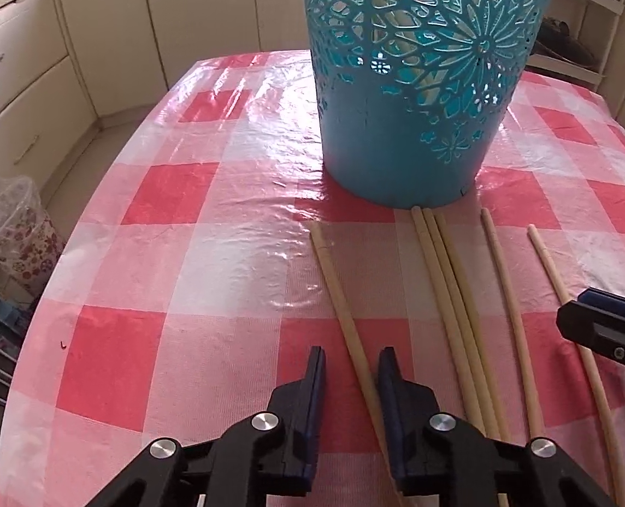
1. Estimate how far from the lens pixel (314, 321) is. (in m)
About 0.141 m.
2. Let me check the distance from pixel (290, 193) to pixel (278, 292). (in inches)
roughly 2.6 in
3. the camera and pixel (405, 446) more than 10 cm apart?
No
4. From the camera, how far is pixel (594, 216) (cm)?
The camera is 17.1 cm from pixel (594, 216).
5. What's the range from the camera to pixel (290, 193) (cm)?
Depth: 19.2 cm.
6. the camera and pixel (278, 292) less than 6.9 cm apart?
No
